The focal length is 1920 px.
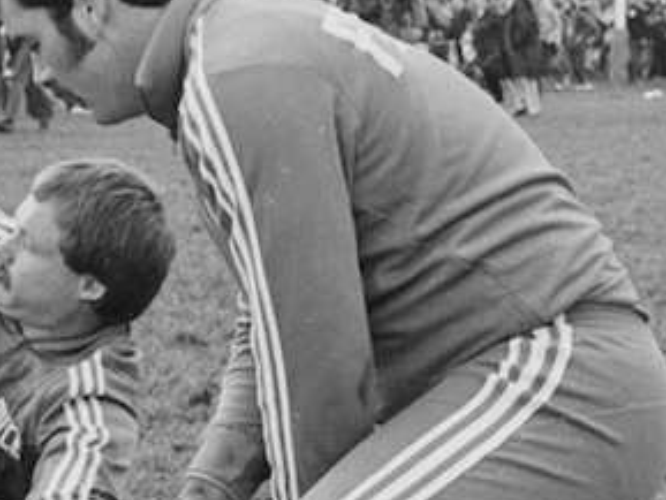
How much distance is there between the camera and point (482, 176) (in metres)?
2.95

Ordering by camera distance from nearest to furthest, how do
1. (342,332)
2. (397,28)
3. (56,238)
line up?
(342,332) → (56,238) → (397,28)

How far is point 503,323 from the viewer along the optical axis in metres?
2.89

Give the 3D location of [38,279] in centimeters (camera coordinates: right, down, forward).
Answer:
(-54, 5, 351)

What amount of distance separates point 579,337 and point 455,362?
19 centimetres

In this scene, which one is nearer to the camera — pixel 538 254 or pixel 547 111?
pixel 538 254

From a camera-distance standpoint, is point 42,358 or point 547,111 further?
point 547,111

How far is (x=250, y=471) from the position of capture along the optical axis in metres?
3.36

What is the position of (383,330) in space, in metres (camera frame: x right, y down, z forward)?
(0.08, 0.12, 2.91)

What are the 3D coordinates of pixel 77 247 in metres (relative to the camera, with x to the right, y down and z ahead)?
(-0.46, 0.00, 3.47)

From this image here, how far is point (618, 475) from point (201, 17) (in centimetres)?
93

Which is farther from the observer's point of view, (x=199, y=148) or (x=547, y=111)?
(x=547, y=111)

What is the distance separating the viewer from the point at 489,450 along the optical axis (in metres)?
2.78

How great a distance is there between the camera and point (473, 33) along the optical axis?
2538 cm

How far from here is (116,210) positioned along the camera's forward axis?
3465 mm

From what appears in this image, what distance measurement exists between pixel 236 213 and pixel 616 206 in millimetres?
8992

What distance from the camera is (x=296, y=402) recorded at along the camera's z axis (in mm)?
2770

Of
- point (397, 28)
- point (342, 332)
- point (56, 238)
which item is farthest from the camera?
point (397, 28)

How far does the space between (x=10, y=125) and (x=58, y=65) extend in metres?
16.1

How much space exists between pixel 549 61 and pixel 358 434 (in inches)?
1161

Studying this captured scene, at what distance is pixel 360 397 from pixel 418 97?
47cm

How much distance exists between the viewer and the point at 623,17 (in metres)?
33.6

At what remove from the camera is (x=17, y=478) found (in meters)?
3.72
